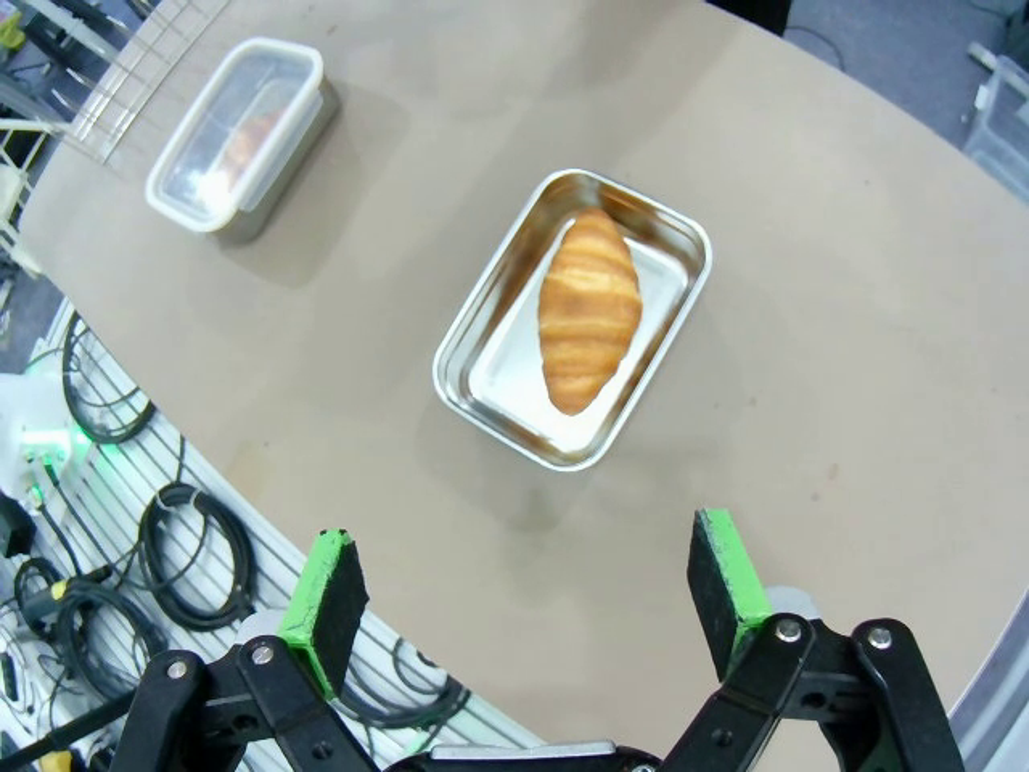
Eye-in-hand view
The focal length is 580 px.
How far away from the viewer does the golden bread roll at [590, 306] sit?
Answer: 14.6 inches
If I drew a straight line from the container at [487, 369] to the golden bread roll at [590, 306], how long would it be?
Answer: 3.8 inches
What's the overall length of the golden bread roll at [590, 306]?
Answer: 5.4 inches
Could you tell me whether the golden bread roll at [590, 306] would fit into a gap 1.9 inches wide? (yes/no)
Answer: no
